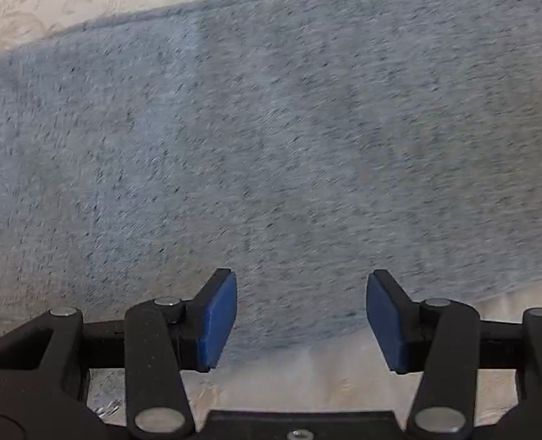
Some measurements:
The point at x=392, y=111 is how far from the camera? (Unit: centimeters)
I'd say 23.0 centimeters.
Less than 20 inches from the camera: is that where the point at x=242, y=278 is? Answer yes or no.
yes
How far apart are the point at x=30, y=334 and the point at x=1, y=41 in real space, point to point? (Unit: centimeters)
Close to 33.0 centimeters.
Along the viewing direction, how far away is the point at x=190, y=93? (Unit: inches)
Around 10.1 inches.
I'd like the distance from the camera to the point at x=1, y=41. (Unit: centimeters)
That's 32.1 centimeters.
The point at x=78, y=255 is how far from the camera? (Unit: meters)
I'd estimate 0.251 meters.
